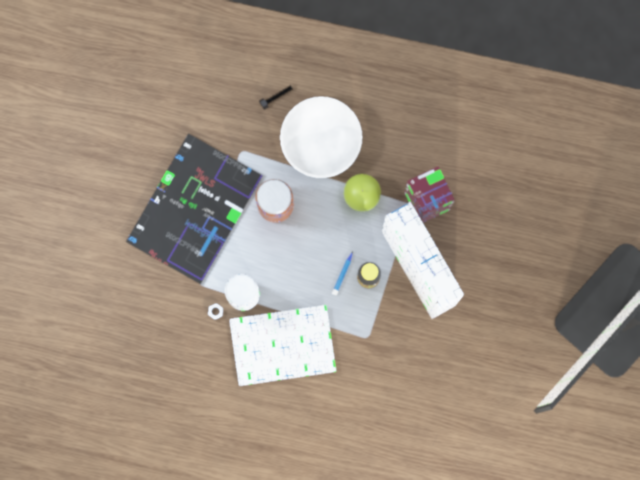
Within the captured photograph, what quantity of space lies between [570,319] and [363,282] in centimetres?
41.1

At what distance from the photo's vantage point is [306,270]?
484.1 centimetres

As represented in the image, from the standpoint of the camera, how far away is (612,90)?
4.871m

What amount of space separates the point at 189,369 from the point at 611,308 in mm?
813

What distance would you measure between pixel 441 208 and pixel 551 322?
12.74 inches

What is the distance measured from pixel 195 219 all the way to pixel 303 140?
10.12 inches

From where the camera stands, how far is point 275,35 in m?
4.883

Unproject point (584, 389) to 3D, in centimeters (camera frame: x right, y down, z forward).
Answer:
(50.4, 28.5, 481.9)

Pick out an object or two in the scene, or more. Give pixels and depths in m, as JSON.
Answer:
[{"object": "bottle", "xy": [369, 275], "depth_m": 4.700}, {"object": "jar", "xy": [274, 200], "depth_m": 4.704}]

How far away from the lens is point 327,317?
4818 mm

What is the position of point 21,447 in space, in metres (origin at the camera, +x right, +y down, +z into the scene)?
(-0.567, 0.394, 4.812)

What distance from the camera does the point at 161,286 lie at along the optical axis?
4.839m

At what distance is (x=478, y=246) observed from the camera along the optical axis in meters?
4.845

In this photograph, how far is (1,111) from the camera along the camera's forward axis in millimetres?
4871

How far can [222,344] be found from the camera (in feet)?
15.843
